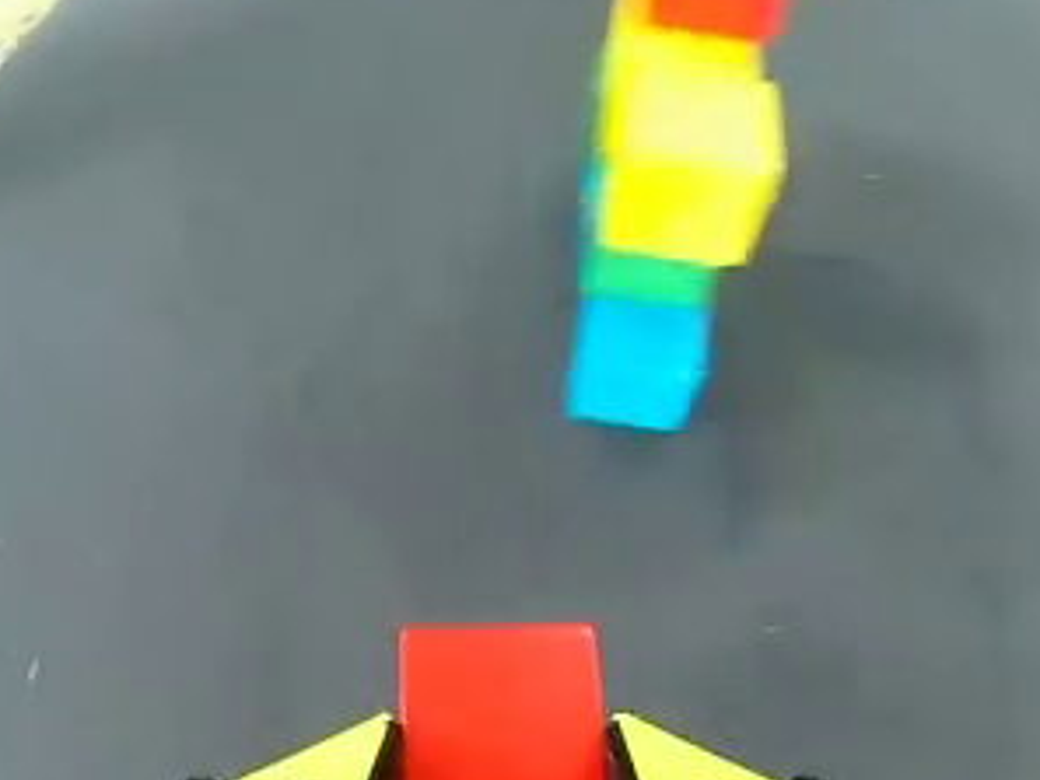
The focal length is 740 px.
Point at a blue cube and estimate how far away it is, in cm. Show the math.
Position in the image: (642, 351)
Opposite edges: (570, 357), (706, 370)
Size in pixels = √((706 − 570)² + (370 − 357)²) = 137 px
Actual size ≈ 3.4 cm
Depth = focal length × actual size ÷ size in pixels = 740 × 3.4 ÷ 137 = 18.4 cm
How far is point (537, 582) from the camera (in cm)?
19.0
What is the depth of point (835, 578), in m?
0.188
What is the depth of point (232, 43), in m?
0.286
